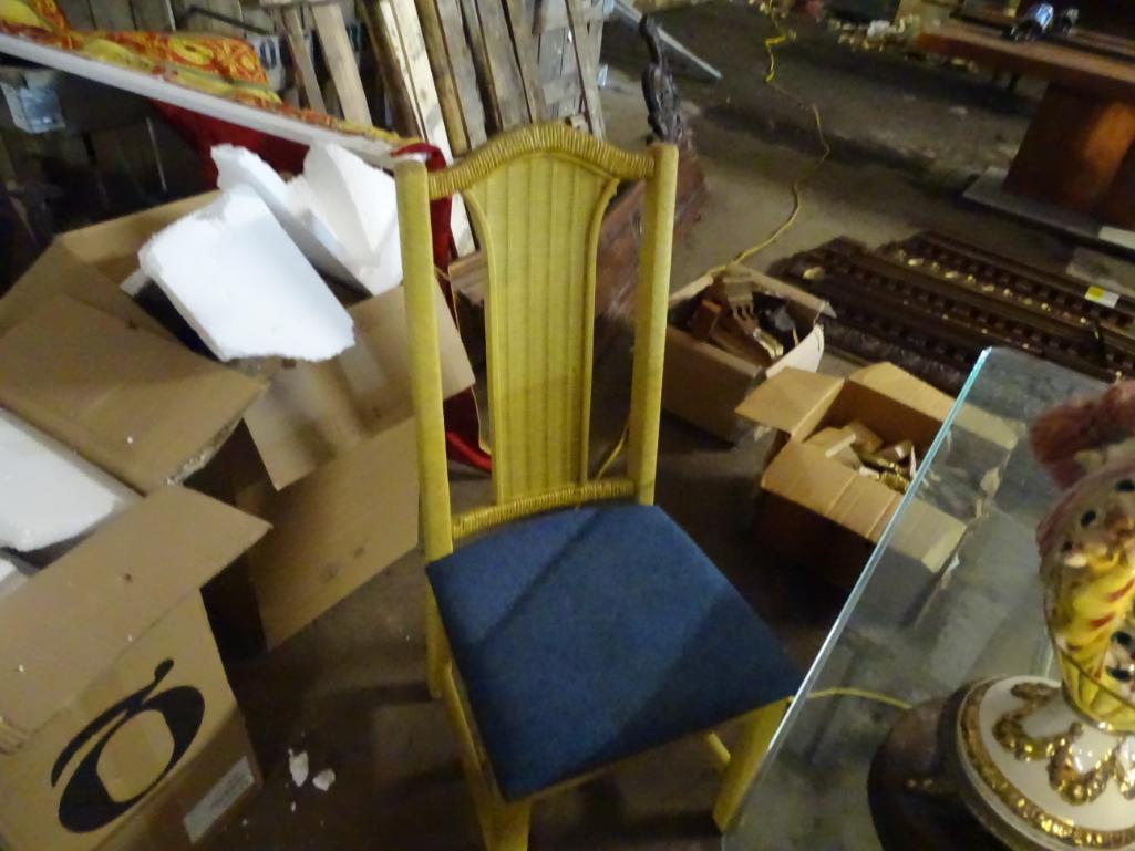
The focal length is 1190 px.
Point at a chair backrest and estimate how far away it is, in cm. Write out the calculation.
Position in the image: (538, 318)
Endpoints: (520, 516), (555, 124)
Span in the image = sqrt((555 - 520)**2 + (516 - 124)**2) = 394 px
Real span ~ 57.2 cm
Depth = focal length * real span / span in the image = 1190 * 57.2 / 394 = 172.8 cm
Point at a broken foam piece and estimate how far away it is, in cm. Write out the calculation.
Position in the image: (245, 283)
Endpoints: (168, 227), (343, 350)
Span in the image = sqrt((343 - 168)**2 + (350 - 227)**2) = 214 px
Real span ~ 32.1 cm
Depth = focal length * real span / span in the image = 1190 * 32.1 / 214 = 178.5 cm
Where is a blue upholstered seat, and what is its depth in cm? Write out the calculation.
Position in the image: (597, 641)
Endpoints: (447, 634), (781, 652)
Span in the image = sqrt((781 - 447)**2 + (652 - 634)**2) = 334 px
Real span ~ 47.7 cm
Depth = focal length * real span / span in the image = 1190 * 47.7 / 334 = 169.9 cm
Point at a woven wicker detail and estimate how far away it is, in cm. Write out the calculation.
Position in the image: (540, 145)
Endpoints: (429, 177), (649, 157)
Span in the image = sqrt((649 - 429)**2 + (177 - 157)**2) = 221 px
Real span ~ 30.3 cm
Depth = focal length * real span / span in the image = 1190 * 30.3 / 221 = 163.2 cm
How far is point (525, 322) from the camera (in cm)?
174.4
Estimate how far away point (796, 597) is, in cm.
243.1
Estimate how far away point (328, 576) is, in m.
2.24
